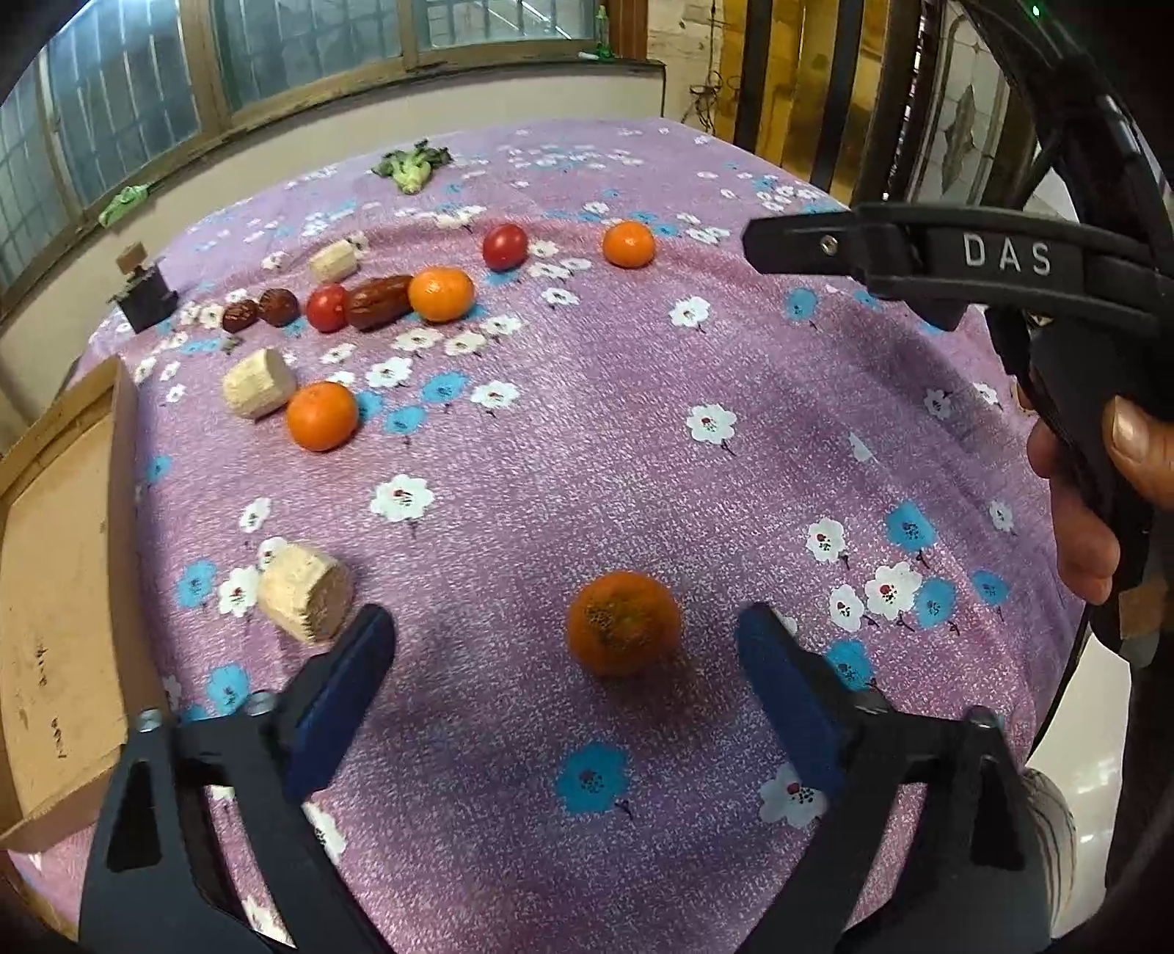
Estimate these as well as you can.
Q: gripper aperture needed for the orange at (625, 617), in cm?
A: 3.4cm
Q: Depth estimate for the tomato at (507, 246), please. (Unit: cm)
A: 25.4cm
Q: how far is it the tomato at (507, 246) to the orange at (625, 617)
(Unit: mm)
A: 233mm
